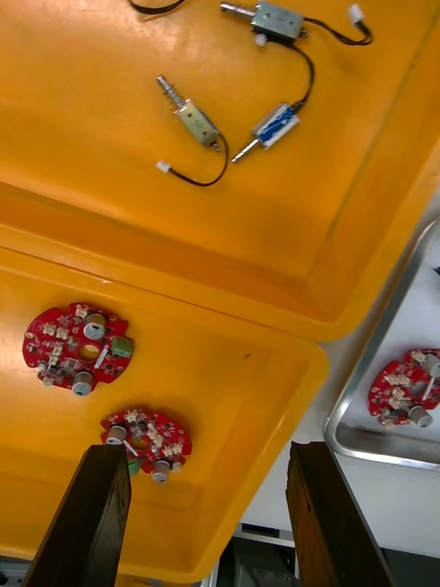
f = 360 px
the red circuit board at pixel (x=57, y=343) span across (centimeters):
9.1
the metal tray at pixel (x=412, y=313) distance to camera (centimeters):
32.2
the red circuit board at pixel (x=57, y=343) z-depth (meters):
0.304
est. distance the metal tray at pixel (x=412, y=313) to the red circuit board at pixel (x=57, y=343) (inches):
12.3
